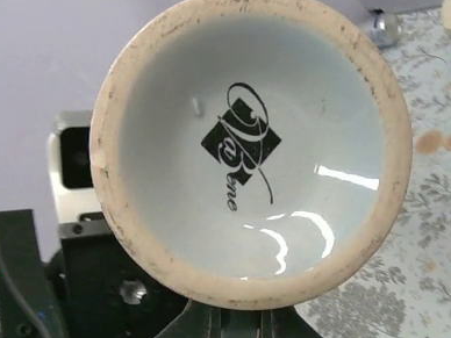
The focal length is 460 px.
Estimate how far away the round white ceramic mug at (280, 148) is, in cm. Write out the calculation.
Actual size ≈ 6.6 cm
Endpoints: (91, 148), (410, 148)
Size in the image = 410 - 91 = 319 px
Distance = focal length × actual size / size in the image = 460 × 6.6 / 319 = 9.5 cm
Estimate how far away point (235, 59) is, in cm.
9.3
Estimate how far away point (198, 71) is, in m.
0.093
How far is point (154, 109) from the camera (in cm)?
9.4
